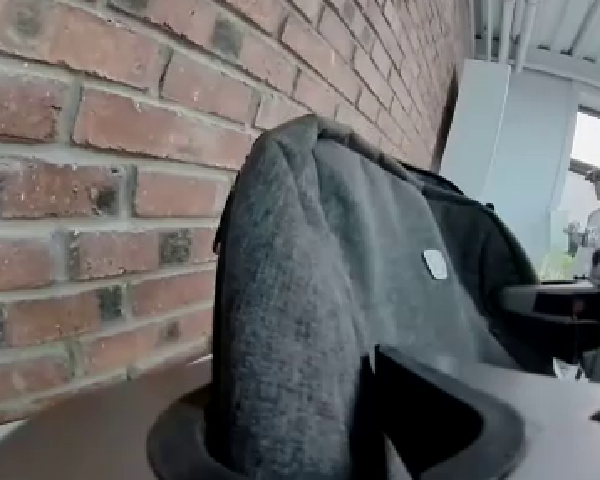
The estimated depth of the spot at [113, 217] from the camera is 213mm.
The estimated depth of the spot at [104, 131] from the camera is 179mm.
The estimated depth of the spot at [232, 89] from the camera is 257mm.
The estimated depth of the spot at [121, 390] from the camera is 260mm.
The estimated depth of the spot at [518, 163] from the camera is 1841mm.
